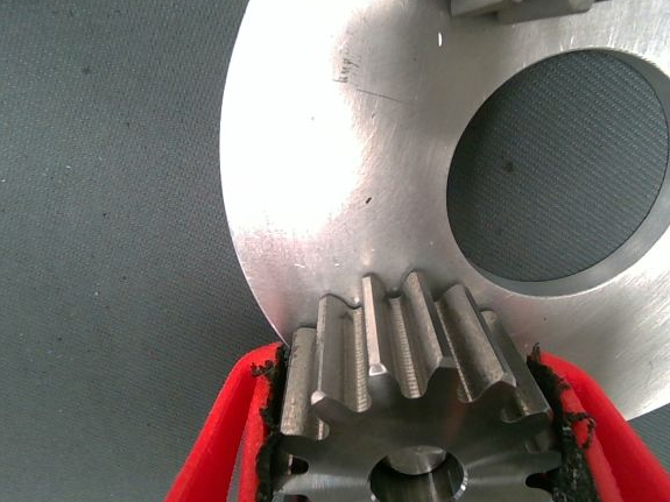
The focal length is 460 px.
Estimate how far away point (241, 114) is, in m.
0.083
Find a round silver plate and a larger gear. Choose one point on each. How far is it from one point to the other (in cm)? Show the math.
Round silver plate: pixel (357, 83), depth ≈ 8.0 cm
Larger gear: pixel (416, 417), depth ≈ 7.0 cm
Difference in the image plane ≈ 5.6 cm
Depth difference = 8.0 - 7.0 = 1.0 cm
Distance = √(difference in the image plane² + depth difference²) = √(5.6² + 1.0²) = 5.7 cm
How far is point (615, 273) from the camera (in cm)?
10.3
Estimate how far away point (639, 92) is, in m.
0.092
